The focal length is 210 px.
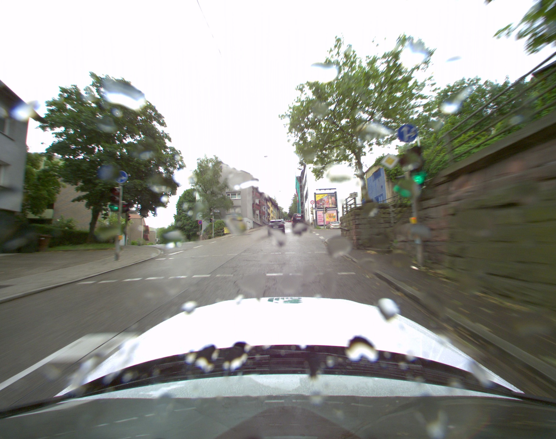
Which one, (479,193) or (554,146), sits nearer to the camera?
(554,146)

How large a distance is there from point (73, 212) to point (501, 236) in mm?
38768

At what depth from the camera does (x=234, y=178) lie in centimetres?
4121

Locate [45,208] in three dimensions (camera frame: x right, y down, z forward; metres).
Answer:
(-24.77, -0.98, 21.79)

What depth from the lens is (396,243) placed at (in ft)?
25.2

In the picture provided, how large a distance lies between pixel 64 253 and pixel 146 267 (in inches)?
302

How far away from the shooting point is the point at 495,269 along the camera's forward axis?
351 centimetres

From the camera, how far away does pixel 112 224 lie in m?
33.6

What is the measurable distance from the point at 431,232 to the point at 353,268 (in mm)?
2328

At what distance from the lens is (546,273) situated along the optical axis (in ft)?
9.36

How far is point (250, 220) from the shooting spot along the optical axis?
43.3m

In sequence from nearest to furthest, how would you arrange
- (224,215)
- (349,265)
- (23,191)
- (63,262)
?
(349,265) < (63,262) < (23,191) < (224,215)

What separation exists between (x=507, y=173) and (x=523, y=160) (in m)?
0.29

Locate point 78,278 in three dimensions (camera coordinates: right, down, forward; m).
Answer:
(-6.52, 1.92, 6.68)

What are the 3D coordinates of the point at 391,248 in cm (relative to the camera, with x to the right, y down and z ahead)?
(425, 115, 808)

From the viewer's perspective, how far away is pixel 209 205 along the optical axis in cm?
3725

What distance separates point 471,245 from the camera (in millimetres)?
4103

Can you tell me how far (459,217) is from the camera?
4.49m

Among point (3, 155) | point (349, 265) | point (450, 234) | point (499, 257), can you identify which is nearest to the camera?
point (499, 257)

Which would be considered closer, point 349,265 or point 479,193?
point 479,193

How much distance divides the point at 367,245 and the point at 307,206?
32.9m

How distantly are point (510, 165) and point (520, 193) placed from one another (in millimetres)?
611

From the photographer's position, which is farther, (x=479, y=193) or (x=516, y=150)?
(x=479, y=193)
